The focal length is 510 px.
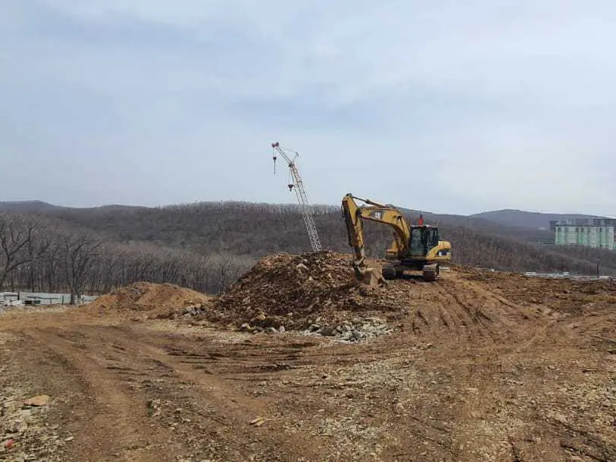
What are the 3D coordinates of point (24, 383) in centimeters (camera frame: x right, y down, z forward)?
(-457, 251, 907)

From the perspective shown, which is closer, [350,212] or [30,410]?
[30,410]

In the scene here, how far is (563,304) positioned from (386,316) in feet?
19.6

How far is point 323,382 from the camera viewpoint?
8.12m

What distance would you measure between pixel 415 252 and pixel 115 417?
14875mm

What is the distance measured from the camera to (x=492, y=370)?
821 centimetres

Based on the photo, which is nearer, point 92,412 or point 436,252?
point 92,412

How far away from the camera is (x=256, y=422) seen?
20.8 feet

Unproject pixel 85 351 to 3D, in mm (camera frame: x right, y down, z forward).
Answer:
(-4845, 2682, 12083)

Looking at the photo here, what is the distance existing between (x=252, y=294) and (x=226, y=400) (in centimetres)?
1043

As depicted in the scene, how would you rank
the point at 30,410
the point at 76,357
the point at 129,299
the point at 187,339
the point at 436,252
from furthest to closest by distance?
1. the point at 129,299
2. the point at 436,252
3. the point at 187,339
4. the point at 76,357
5. the point at 30,410

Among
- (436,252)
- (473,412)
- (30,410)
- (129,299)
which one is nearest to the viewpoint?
(473,412)

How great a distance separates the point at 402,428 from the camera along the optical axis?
5.84 m

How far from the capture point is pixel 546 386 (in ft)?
23.2

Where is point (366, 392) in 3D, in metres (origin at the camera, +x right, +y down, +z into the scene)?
(0.86, 2.35, 7.37)

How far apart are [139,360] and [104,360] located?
65 cm

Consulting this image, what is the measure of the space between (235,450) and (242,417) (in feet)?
3.53

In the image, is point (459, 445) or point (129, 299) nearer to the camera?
point (459, 445)

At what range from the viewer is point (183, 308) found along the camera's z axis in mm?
19703

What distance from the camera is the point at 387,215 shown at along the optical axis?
1955cm

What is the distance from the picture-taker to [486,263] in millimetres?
74922

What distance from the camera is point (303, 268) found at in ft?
59.9

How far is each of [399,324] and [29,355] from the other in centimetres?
819
